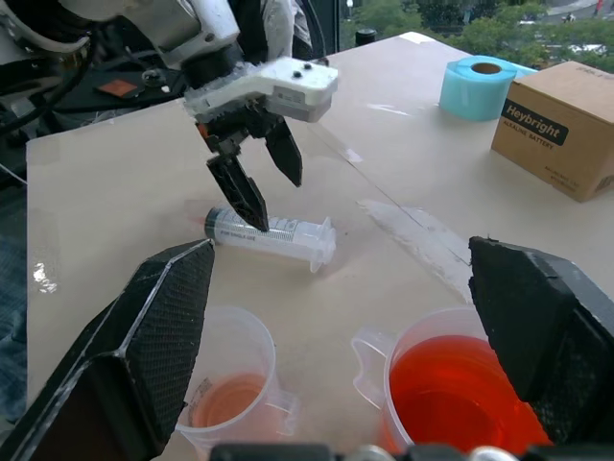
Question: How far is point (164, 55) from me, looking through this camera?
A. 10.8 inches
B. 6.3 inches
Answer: A.

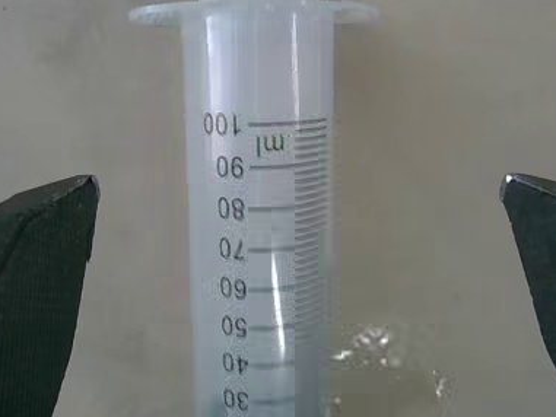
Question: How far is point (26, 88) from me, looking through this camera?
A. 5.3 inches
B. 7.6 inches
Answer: A.

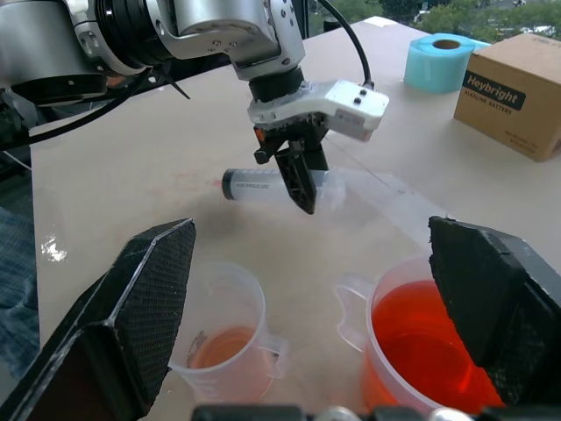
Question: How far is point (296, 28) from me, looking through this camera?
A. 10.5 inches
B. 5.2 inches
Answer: A.

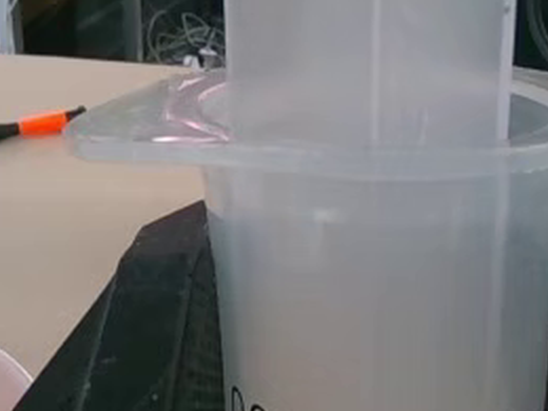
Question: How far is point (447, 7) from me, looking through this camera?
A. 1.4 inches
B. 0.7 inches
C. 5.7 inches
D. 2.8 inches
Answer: D.

